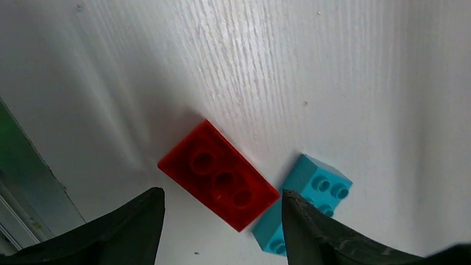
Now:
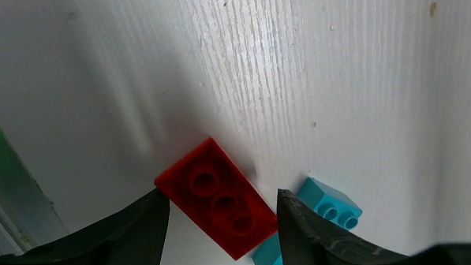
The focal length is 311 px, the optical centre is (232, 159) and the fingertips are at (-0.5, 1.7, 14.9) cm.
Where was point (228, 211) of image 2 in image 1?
[228, 186]
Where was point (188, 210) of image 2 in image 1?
[190, 189]
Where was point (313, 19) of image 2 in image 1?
[301, 5]
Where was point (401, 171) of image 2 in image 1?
[386, 146]
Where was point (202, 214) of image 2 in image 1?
[204, 191]
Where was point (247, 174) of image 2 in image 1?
[244, 153]
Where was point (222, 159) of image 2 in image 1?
[219, 140]
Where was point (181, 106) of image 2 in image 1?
[180, 92]
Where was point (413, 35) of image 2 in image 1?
[392, 16]
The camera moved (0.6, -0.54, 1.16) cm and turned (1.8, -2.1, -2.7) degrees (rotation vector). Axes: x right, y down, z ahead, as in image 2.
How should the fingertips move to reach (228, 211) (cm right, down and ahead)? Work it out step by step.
In image 1: (228, 186)
Lens distortion: small
With the camera's turn undone = (228, 186) rotated by (-1.8, 2.1, 2.7) degrees = (238, 196)
Parallax in y = 196 - 211 = -15 px
Pixels from centre = 196 - 159 = 37 px
Depth = (focal length * move down - pixels from centre * move ahead) / parallax = (311 * (-0.54) - 37 * 1.16) / (-15) = (-167.94 - 42.92) / (-15) = -210.86 / (-15) = 14.1 cm
Right of the camera = (x - centre x) * depth / focal length = (228 - 232) * 14.1 / 311 = -0.2 cm
Down from the camera = (y - centre y) * depth / focal length = (211 - 159) * 14.1 / 311 = 2.4 cm
Offset = (right, down, depth) - fingertips = (-0.2, 2.4, 14.1) - (-0.5, 1.7, 14.9) = (0.3, 0.7, -0.8) cm
Between the fingers? yes
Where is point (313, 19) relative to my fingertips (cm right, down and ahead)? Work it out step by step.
In image 1: (301, 5)
Lens distortion: small
With the camera's turn undone = (301, 5) rotated by (-1.8, 2.1, 2.7) degrees = (319, 19)
Parallax in x = 319 - 313 = 6 px, too small to triangulate
Estimated depth ≈ 13.8 cm
Right of the camera = (x - centre x) * depth / focal length = (313 - 232) * 13.8 / 311 = 3.6 cm
Down from the camera = (y - centre y) * depth / focal length = (19 - 159) * 13.8 / 311 = -6.2 cm
Offset = (right, down, depth) - fingertips = (3.6, -6.2, 13.8) - (-0.5, 1.7, 14.9) = (4.1, -7.9, -1.1) cm
Between the fingers? no
